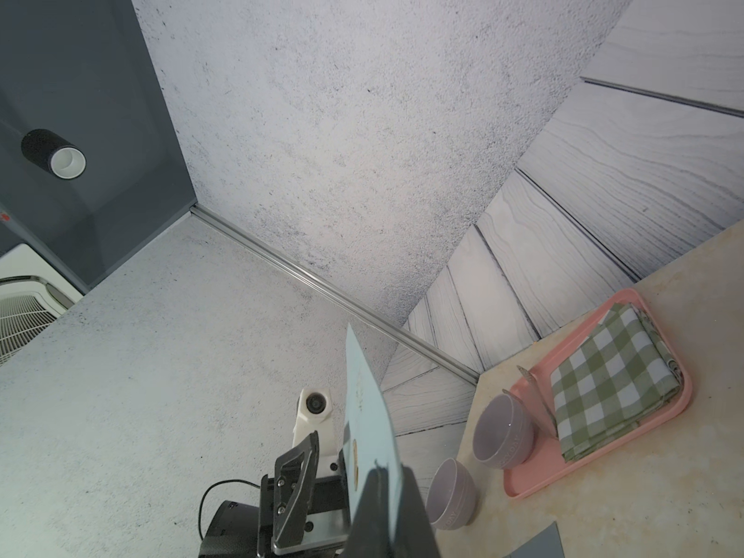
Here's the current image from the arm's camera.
- For reaching the green checked cloth at (x=614, y=380), does the pink tray at (x=546, y=468) go up or down in the picture?
- Up
- Keeping the camera still, which direction would the green checked cloth at (x=614, y=380) have to move to be centred left-to-right in the image? Answer left or right.
- Left
- From this view, does the green checked cloth at (x=614, y=380) appear wider than 10 cm?
- Yes
